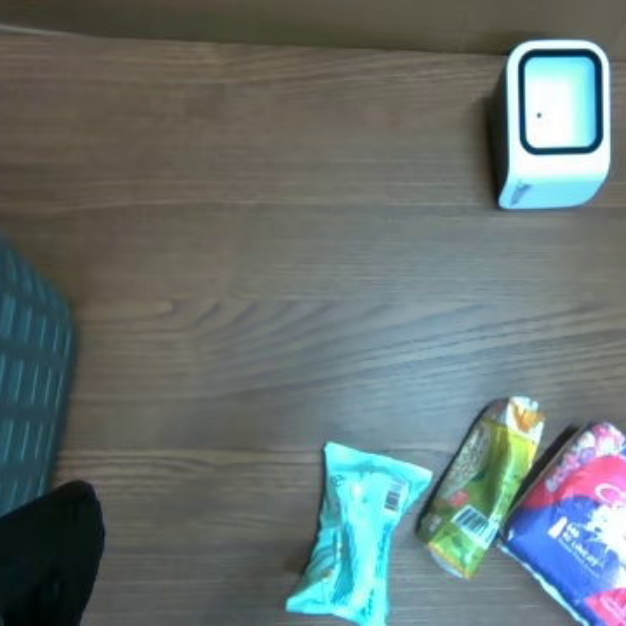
Compute the depth of the green-yellow packet at (461, 522) in camera coordinates. Tell me briefly. -> Somewhere near 0.405m.
please estimate depth for the teal packet at (376, 486)
Tell me briefly. -> 0.431m from the camera.
The green-yellow packet at (461, 522), length end to end? Tell me briefly. -> Around 0.136m long.
